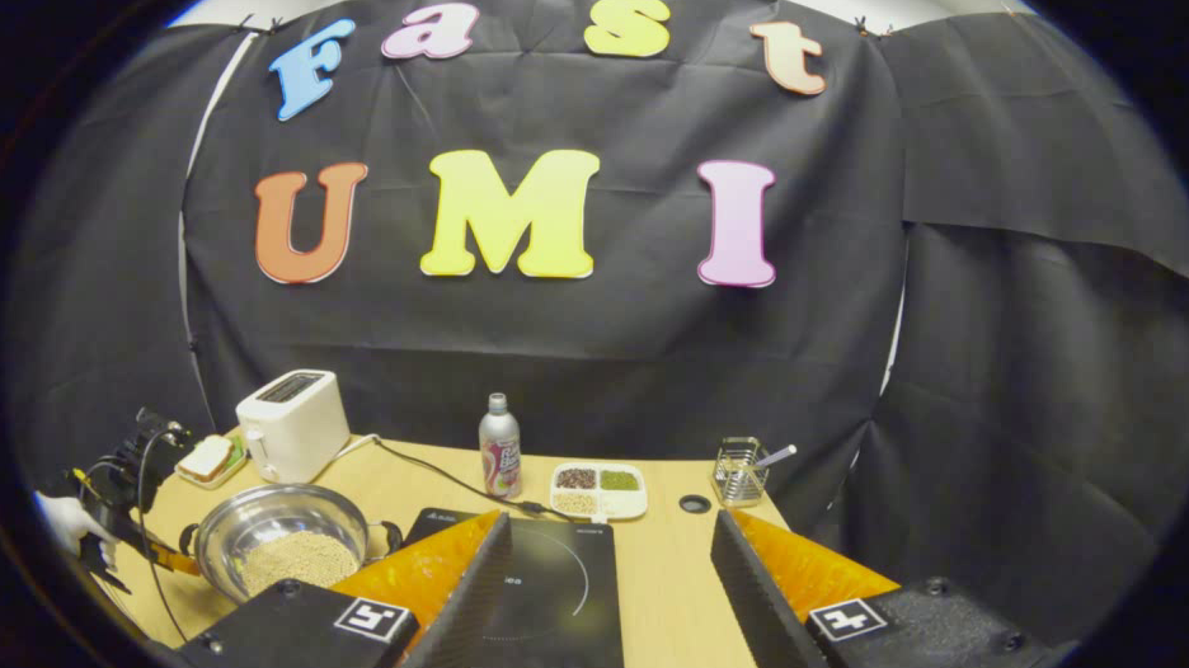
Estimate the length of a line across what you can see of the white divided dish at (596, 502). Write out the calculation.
Physical span ≈ 15.5 cm
Edges: (550, 492), (645, 492)
Span in the image = 645 − 550 = 95 px
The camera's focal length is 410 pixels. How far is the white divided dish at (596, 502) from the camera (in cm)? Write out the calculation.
Distance = focal length × physical span ÷ span in the image = 410 × 15.5 ÷ 95 = 66.9 cm
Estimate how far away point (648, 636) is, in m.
0.358
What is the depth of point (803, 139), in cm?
66.4
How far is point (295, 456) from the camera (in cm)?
51.6
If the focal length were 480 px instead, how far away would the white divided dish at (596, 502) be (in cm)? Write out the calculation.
Distance = focal length × physical span ÷ span in the image = 480 × 15.5 ÷ 95 = 78.3 cm
